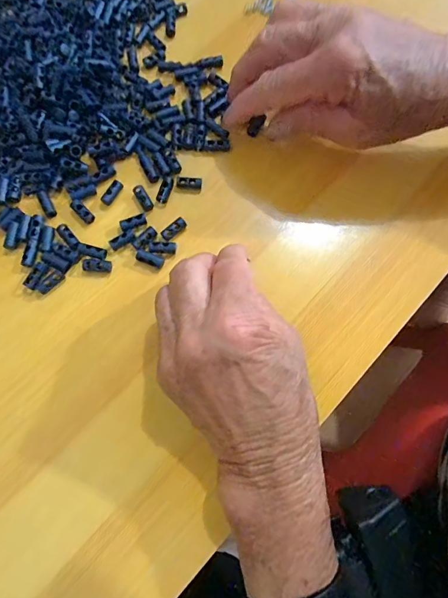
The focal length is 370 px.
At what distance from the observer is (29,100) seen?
26.2cm

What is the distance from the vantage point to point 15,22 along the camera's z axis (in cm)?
28.9

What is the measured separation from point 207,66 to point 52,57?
116 millimetres

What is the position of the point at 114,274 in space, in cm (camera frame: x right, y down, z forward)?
(-7.4, -1.7, 25.0)

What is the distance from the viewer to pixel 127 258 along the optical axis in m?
0.25

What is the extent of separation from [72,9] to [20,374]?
285 millimetres

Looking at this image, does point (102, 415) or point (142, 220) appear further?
point (142, 220)

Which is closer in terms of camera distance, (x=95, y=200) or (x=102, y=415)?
(x=102, y=415)

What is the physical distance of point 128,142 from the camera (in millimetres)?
267

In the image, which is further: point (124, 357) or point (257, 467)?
point (124, 357)

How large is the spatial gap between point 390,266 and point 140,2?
11.56 inches

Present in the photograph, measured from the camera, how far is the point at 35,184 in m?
0.26

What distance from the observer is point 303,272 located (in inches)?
10.23

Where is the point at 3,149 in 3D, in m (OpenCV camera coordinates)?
(-0.157, -0.107, 0.260)

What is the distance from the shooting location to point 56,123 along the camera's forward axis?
261 millimetres

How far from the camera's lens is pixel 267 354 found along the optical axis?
0.17m

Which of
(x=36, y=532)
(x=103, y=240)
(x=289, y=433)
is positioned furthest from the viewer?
(x=103, y=240)

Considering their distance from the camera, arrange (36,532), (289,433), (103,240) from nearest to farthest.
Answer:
1. (289,433)
2. (36,532)
3. (103,240)

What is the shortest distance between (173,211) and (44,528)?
0.675ft

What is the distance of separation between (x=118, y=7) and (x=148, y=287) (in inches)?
9.35

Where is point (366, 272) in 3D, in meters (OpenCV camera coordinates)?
(0.098, -0.018, 0.258)

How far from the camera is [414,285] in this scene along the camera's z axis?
0.26 meters

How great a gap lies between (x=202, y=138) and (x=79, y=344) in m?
0.17
